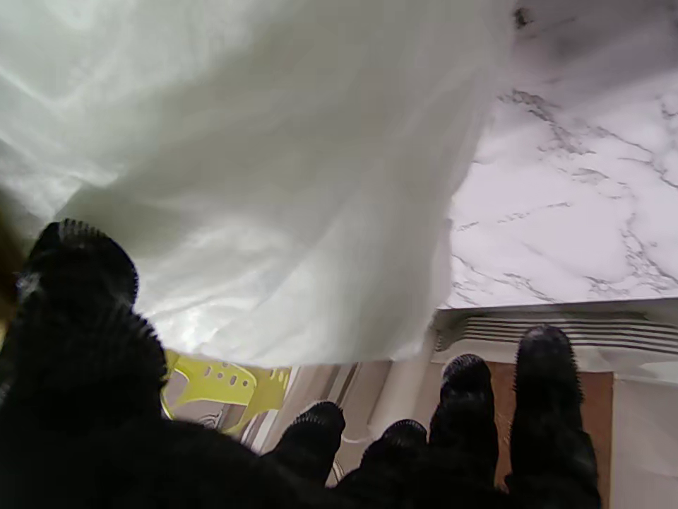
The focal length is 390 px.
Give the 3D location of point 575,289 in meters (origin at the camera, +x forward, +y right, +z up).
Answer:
(0.356, 0.224, -0.033)

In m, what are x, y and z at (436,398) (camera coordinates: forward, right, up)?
(0.434, 0.112, -0.165)

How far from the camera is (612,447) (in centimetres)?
31.2

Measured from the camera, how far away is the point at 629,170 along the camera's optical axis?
23.6 centimetres

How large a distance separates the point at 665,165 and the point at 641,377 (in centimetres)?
21.1

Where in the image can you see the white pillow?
(227, 162)

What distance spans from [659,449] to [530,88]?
0.306 m

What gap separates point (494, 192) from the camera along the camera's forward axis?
0.289m

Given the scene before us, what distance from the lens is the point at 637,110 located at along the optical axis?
0.673ft

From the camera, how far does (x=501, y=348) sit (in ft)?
1.418

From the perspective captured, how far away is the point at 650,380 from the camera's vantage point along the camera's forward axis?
0.328m

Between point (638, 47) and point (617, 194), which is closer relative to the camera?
point (638, 47)

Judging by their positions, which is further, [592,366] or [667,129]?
[592,366]

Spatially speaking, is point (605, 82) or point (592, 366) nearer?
point (605, 82)

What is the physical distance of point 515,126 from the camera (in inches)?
9.36

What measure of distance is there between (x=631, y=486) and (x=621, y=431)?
0.139ft

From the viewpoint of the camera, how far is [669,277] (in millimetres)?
302
